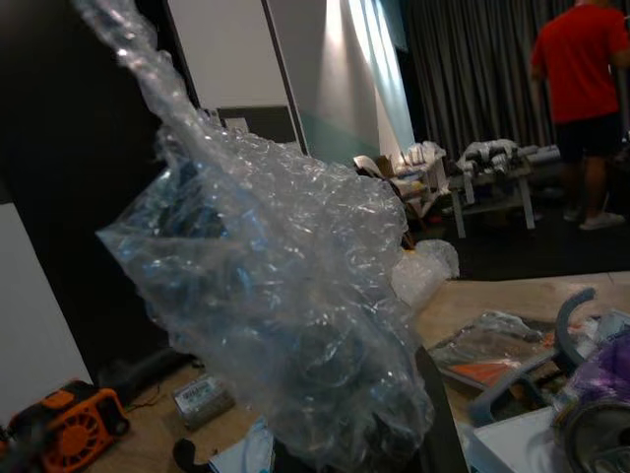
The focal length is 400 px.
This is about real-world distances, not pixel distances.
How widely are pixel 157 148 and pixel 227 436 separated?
1.360 ft

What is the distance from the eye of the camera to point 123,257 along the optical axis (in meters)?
0.092

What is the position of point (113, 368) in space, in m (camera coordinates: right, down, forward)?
(-0.304, 0.204, 0.611)

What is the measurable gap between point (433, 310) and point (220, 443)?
1.045 ft

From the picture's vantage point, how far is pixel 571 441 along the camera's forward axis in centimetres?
18.2

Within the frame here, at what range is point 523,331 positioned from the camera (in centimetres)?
40.3

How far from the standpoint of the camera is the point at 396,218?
0.108 metres

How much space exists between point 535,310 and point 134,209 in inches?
19.69

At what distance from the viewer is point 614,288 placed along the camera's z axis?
0.489 metres

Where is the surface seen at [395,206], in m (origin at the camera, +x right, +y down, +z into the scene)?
(0.023, -0.008, 0.112)

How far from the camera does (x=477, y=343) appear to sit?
1.389 ft

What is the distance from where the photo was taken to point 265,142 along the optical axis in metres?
0.115

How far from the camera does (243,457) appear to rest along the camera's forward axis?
0.341 meters

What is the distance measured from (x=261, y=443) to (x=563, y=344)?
25.6cm

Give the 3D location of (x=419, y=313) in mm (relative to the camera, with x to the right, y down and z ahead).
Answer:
(151, 113, 565)

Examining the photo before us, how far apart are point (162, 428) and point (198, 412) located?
2.68 inches

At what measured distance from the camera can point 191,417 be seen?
1.526ft

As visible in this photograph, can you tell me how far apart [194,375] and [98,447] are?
15.9 cm
